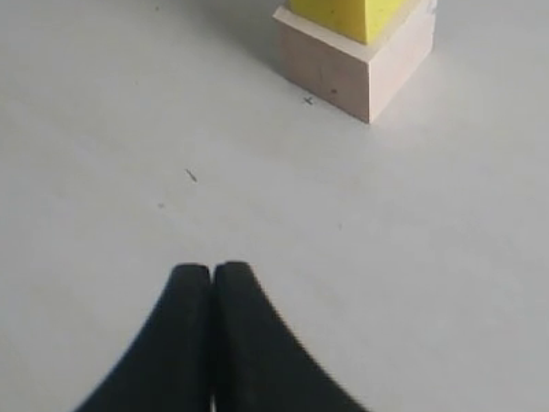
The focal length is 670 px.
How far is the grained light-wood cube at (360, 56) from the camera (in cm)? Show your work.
Actual size ≈ 10.8 cm
Opposite edges: (286, 73), (432, 40)
Size in the image = √((432 − 286)² + (73 − 40)²) = 150 px
Depth = focal length × actual size ÷ size in the image = 670 × 10.8 ÷ 150 = 48.2 cm
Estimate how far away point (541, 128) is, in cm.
46.4
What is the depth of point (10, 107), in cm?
57.7
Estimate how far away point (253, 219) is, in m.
0.479
